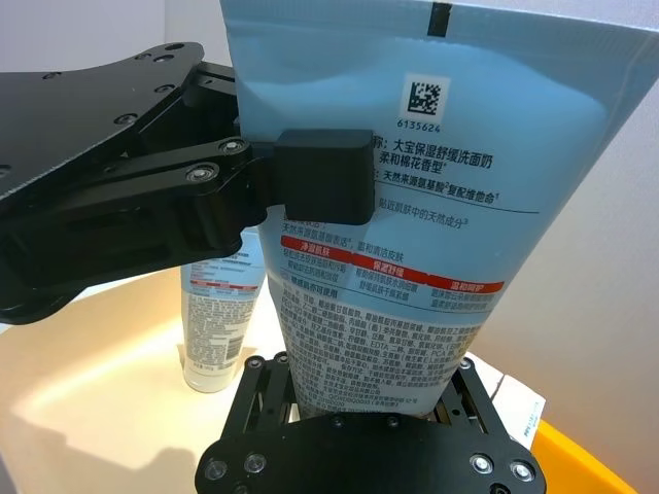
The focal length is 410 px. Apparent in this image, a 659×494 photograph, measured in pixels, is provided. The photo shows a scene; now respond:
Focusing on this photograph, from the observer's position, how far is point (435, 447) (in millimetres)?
114

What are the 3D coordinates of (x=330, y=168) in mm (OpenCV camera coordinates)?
(0, -15, 80)

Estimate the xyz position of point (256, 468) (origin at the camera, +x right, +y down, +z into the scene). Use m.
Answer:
(-0.020, 0.060, 0.108)

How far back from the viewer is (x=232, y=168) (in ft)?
0.287

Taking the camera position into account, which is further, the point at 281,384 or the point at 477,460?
the point at 281,384

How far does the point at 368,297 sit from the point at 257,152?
0.140 feet

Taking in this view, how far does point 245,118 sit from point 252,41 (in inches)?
0.63

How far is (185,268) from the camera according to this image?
312 mm

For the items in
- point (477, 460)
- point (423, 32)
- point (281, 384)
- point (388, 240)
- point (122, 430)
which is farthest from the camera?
point (122, 430)

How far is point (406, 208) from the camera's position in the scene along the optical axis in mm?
85

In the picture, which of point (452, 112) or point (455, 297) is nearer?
point (452, 112)

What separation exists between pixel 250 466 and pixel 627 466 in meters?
0.383

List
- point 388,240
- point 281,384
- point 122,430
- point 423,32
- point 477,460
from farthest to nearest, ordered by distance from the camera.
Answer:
point 122,430 > point 281,384 > point 477,460 > point 388,240 > point 423,32

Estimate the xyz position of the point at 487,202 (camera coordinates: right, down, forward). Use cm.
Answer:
(3.1, -0.9, 8.0)

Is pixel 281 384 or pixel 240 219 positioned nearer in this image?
pixel 240 219

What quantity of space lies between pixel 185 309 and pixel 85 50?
423mm

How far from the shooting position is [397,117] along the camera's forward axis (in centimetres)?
7.6

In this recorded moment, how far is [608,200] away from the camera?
0.301 m

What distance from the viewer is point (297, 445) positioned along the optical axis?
11.4cm

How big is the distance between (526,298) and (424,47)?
34.2cm

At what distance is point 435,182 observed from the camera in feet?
0.264

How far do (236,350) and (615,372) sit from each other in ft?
1.053

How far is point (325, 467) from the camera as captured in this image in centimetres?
10.8
